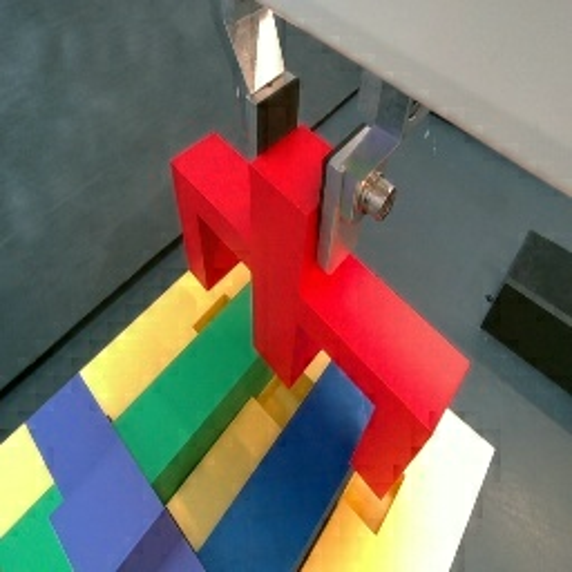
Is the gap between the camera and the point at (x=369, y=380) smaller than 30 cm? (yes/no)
yes
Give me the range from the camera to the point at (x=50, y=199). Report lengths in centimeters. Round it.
Maybe 31 cm.
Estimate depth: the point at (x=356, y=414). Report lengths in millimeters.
195 mm from the camera.
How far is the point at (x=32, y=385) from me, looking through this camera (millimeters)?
Somewhere near 296 mm.
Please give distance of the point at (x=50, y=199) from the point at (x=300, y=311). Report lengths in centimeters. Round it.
Somewhere around 28 cm.
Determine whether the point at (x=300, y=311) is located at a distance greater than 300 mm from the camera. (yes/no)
no
